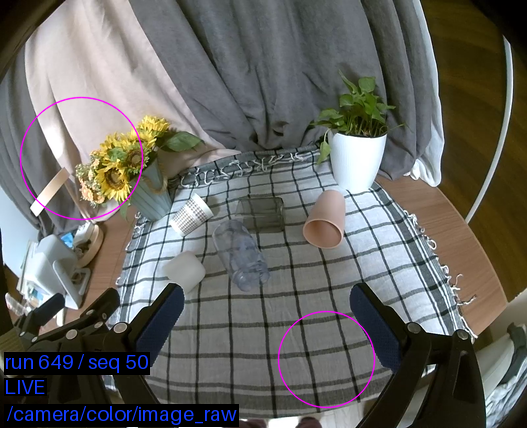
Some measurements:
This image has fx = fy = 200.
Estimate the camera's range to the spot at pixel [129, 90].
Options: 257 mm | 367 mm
367 mm
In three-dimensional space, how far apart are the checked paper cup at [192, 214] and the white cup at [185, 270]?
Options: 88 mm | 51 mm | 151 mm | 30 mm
151 mm
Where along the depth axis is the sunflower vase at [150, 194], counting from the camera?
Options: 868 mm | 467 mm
467 mm
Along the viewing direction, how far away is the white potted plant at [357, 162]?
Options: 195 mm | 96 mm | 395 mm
395 mm
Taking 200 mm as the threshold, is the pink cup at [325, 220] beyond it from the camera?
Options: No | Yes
Yes
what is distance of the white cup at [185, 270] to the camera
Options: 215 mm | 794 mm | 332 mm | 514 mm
332 mm
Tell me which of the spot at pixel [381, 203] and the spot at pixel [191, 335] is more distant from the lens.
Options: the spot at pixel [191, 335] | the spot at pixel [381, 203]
the spot at pixel [381, 203]
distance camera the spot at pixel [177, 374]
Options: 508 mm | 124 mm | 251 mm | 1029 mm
251 mm
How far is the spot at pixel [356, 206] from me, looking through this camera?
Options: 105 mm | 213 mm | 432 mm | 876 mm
432 mm
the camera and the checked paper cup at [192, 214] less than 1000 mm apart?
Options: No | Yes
Yes
